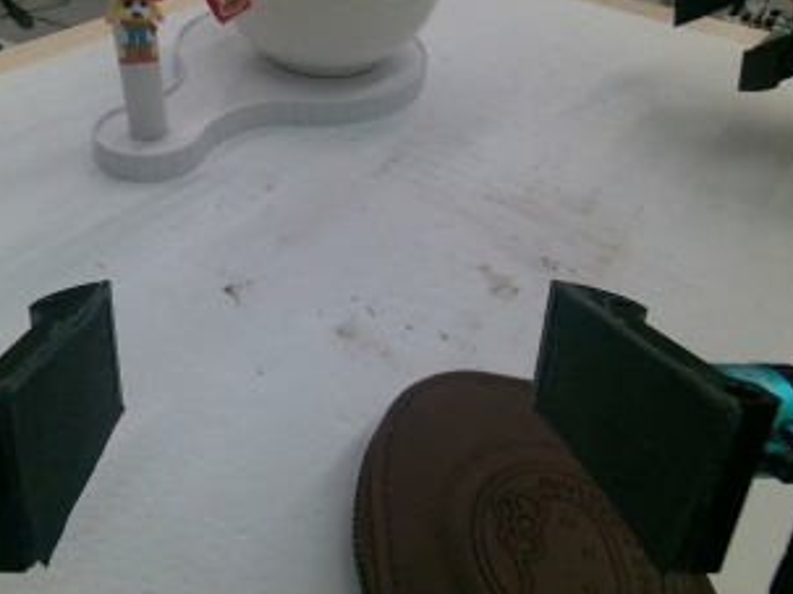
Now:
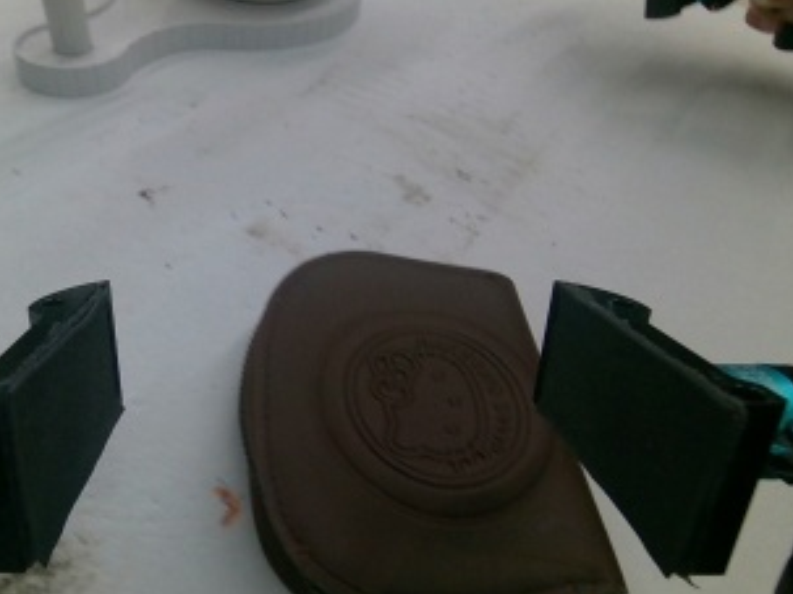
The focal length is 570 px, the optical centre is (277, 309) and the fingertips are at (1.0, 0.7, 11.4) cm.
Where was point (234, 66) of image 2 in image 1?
[305, 144]
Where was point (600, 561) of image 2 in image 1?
out of view
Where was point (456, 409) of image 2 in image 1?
[592, 564]
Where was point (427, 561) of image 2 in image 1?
out of view
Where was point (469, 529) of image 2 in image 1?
out of view
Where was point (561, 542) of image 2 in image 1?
out of view
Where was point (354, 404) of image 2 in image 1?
[483, 556]
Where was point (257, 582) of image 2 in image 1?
out of view
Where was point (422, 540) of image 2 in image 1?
out of view
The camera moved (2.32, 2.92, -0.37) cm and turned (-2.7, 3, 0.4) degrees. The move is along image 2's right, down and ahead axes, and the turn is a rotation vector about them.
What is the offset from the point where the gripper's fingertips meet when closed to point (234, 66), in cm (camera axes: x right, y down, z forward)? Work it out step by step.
Same point in image 1: (305, 144)
Lens distortion: small
With the camera's turn undone = (305, 144) rotated by (2.7, -3, -0.4) degrees = (274, 115)
Parallax in y = 115 - 66 = 49 px
Pixels from centre = 115 - 309 = -194 px
Depth = (focal length · move down - pixels from centre · move ahead) / parallax = (570 · 2.92 - (-194) · (-0.37)) / 49 = (1664.4 - 71.78) / 49 = 1592.62 / 49 = 32.5 cm
Right of the camera = (x - centre x) · depth / focal length = (234 - 277) · 32.5 / 570 = -2.5 cm
Down from the camera = (y - centre y) · depth / focal length = (66 - 309) · 32.5 / 570 = -13.9 cm
From the fingertips = (right, down, depth) - fingertips = (-2.5, -13.9, 32.5) - (1.0, 0.7, 11.4) = (-3.5, -14.6, 21.1) cm
Between the fingers? no
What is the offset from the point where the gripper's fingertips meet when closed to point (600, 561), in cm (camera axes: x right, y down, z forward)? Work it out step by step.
Same point in image 1: out of view, so can't triangulate
Depth ≈ 13.0 cm
Right of the camera = (x - centre x) · depth / focal length = (600 - 277) · 13.0 / 570 = 7.4 cm
Down from the camera = (y - centre y) · depth / focal length = (561 - 309) · 13.0 / 570 = 5.7 cm
From the fingertips = (right, down, depth) - fingertips = (7.4, 5.7, 13.0) - (1.0, 0.7, 11.4) = (6.4, 5.0, 1.6) cm
Between the fingers? no
